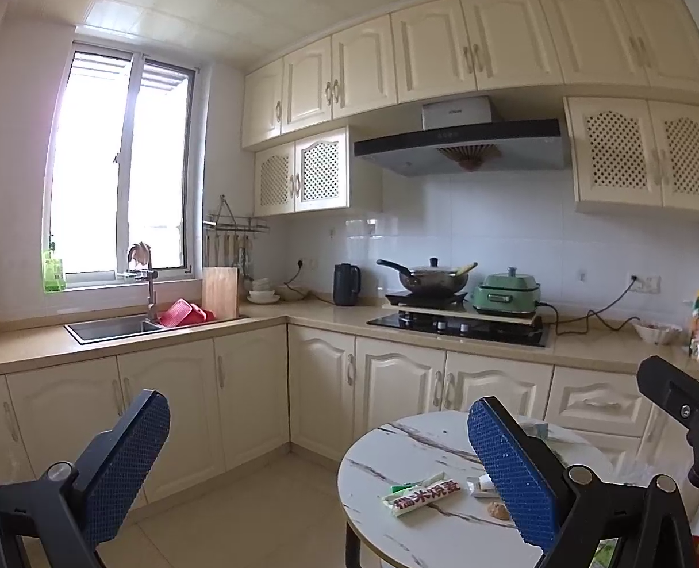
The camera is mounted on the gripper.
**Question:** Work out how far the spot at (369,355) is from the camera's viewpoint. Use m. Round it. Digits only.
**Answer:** 1.56

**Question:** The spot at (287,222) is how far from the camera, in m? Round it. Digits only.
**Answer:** 2.59

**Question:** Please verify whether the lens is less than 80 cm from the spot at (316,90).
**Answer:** No

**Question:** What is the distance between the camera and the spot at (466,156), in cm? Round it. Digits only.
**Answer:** 153

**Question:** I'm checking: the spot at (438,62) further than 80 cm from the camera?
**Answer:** Yes

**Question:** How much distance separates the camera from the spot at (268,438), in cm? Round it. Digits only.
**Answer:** 177

